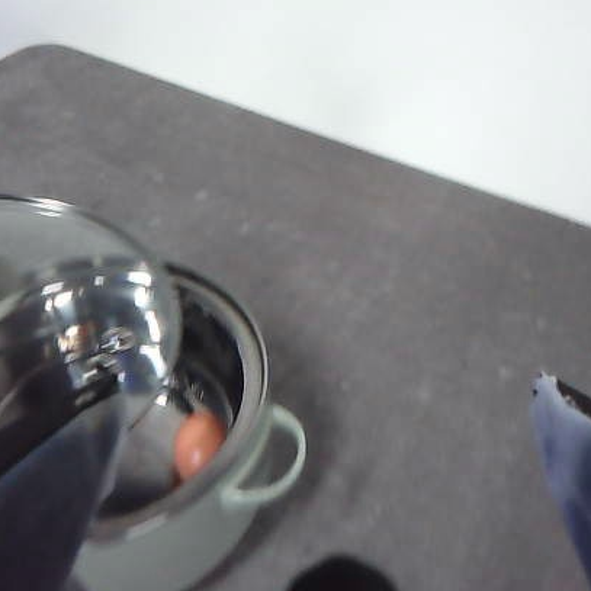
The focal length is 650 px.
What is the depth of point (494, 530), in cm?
53.2
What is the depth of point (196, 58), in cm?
93.1
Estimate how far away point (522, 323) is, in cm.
69.4
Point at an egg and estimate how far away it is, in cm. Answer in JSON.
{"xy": [199, 443], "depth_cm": 46.2}
